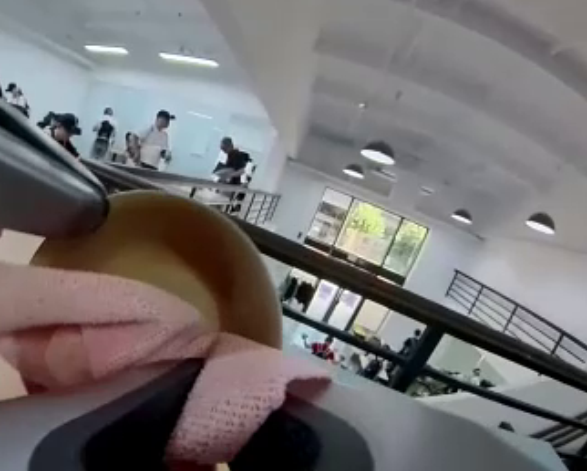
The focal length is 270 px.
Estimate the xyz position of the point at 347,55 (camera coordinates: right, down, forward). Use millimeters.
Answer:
(1036, -2927, 4214)

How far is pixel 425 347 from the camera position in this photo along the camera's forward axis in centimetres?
102.0

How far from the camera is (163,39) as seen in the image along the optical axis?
15.348ft

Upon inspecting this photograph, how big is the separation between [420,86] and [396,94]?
677mm

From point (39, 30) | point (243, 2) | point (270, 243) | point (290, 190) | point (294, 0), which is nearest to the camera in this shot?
point (270, 243)

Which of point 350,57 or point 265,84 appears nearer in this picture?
point 265,84

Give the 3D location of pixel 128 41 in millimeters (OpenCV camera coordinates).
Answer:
(-3550, -4605, 4740)

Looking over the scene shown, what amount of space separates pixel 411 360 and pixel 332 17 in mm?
4350

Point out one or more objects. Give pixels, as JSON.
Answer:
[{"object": "cloth", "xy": [104, 322]}, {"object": "bowl", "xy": [194, 245]}]

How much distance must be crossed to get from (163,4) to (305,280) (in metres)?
8.398

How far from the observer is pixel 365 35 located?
12.226 feet

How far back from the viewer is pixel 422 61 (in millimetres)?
3939

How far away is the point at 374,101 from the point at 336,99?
85.0 cm

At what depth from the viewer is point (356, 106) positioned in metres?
5.900

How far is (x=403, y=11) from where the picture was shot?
298.0 centimetres

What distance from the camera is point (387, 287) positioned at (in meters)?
1.000

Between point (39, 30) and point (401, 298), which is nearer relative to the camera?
point (401, 298)

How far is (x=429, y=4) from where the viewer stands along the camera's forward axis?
264.8cm
